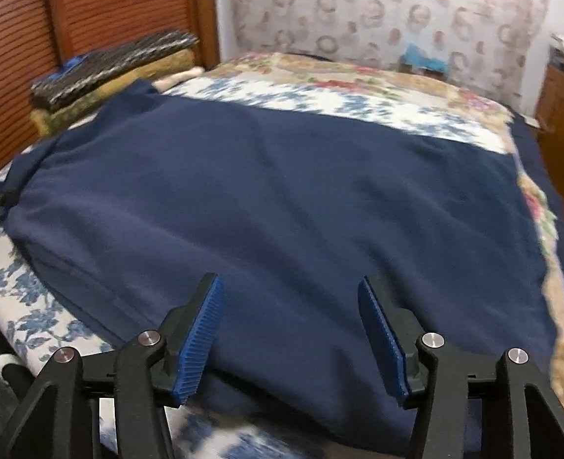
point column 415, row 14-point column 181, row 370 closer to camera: point column 181, row 370
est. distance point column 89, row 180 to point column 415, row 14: 207.5 centimetres
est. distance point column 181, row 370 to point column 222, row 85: 47.4 centimetres
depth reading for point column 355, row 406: 12.0 centimetres
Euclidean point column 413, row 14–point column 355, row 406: 214.0 centimetres
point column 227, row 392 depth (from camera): 13.0 centimetres
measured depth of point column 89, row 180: 26.5 centimetres
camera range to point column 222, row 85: 45.2 centimetres
